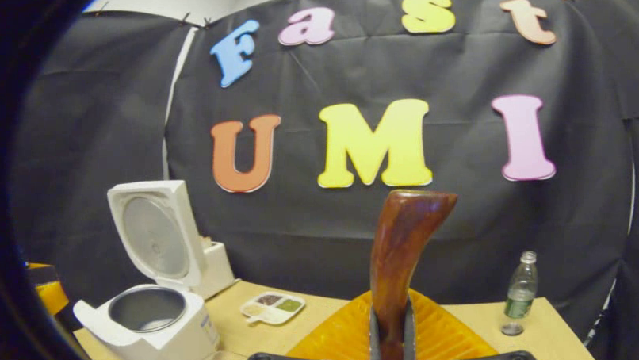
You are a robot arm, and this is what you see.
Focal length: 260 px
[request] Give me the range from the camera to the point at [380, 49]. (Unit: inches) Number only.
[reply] 10.1
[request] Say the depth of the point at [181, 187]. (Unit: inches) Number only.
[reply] 5.1
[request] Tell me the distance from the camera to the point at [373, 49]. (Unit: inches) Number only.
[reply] 10.2
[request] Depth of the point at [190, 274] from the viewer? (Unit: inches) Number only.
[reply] 5.3
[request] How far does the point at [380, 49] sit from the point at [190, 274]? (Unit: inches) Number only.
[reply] 11.9
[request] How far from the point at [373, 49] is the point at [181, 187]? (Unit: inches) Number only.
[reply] 10.1
